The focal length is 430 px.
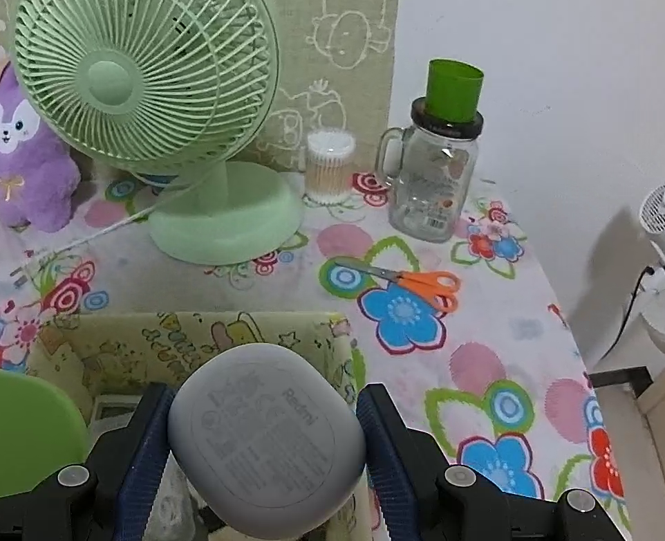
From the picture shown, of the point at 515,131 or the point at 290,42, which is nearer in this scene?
the point at 290,42

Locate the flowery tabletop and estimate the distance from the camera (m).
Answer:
[498,366], 0.350 m

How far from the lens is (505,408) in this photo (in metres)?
0.321

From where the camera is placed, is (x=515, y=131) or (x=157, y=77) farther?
(x=515, y=131)

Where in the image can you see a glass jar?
(436, 179)

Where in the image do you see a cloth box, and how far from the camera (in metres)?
(339, 345), 0.240 metres

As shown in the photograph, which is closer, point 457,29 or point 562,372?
point 562,372

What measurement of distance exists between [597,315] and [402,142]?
2.390 feet

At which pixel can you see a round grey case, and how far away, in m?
[267, 445], 0.095 m

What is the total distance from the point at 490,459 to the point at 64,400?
293 mm

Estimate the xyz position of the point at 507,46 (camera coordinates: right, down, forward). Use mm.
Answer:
(226, -274, 445)

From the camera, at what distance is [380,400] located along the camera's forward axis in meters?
0.106

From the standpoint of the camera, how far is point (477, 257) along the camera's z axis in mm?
448

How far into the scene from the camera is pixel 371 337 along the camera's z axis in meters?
0.363

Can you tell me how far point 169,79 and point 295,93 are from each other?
0.865 feet

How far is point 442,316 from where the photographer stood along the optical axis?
386 millimetres

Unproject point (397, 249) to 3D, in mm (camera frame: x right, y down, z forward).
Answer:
(69, -22, 445)

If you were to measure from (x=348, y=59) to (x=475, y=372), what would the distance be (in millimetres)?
360

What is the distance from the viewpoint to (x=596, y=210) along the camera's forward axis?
0.635 meters

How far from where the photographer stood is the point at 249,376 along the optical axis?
10.4 centimetres

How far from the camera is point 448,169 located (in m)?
0.392

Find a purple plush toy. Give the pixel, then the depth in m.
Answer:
(25, 158), 0.376 m

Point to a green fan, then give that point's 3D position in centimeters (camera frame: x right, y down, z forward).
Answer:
(146,82), at (-11.5, -12.3, 23.6)
